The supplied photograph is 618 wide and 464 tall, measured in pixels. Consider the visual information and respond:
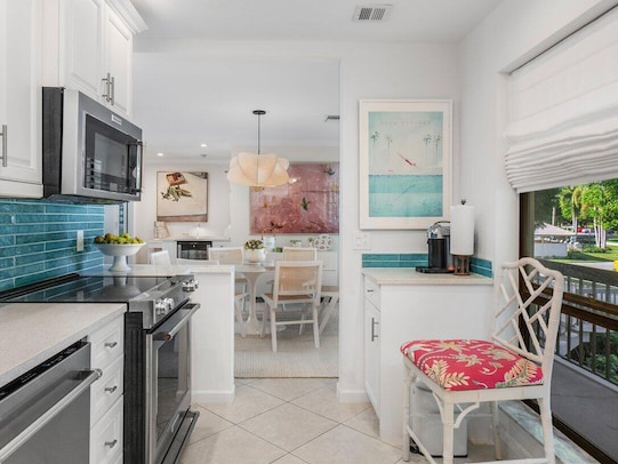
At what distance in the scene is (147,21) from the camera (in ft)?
8.44

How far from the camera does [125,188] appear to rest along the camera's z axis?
7.12 ft

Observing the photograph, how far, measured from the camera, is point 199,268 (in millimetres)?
2896

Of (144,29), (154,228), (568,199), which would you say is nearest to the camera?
(568,199)

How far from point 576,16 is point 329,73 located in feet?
6.94

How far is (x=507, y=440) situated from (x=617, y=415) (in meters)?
0.64

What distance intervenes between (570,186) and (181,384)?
210 cm

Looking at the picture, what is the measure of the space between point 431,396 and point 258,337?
2.53 m

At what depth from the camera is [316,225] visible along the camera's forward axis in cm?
691

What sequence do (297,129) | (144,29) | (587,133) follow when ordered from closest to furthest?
(587,133)
(144,29)
(297,129)

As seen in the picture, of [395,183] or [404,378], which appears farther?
[395,183]

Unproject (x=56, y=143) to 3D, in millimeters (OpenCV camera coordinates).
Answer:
(-965, -338, 1645)

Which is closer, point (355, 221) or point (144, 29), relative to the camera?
point (144, 29)

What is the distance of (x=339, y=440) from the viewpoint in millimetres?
2411

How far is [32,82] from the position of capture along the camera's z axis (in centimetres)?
157

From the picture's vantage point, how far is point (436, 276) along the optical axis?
255cm

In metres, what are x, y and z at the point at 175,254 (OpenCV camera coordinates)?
(-2.38, 0.40, 7.73)

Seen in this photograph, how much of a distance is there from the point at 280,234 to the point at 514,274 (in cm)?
480

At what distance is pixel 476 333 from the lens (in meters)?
2.41

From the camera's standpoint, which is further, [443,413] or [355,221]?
[355,221]

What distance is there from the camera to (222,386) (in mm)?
2870

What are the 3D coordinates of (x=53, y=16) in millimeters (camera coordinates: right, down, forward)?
(-988, -831, 1657)

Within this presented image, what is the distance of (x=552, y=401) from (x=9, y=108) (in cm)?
263
